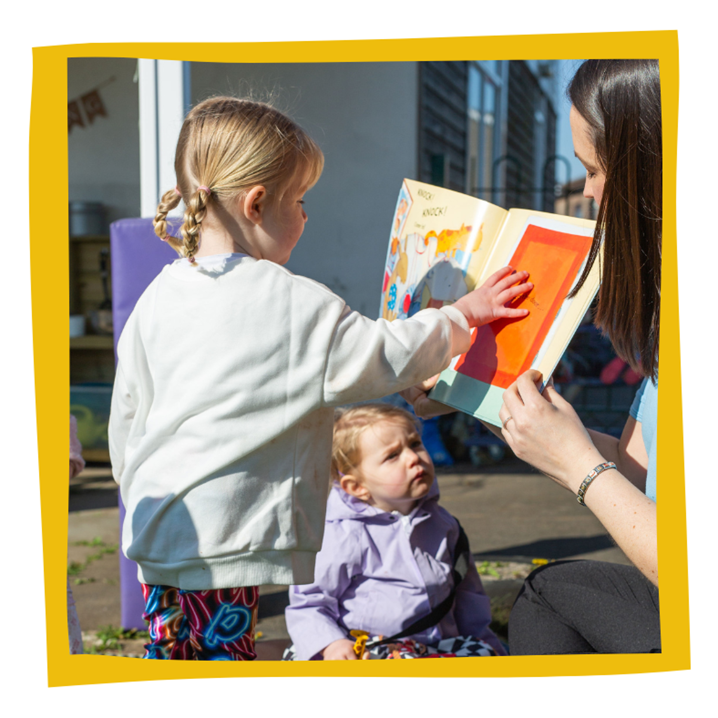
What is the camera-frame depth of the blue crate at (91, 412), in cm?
388.9
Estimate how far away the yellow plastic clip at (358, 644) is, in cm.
172.9
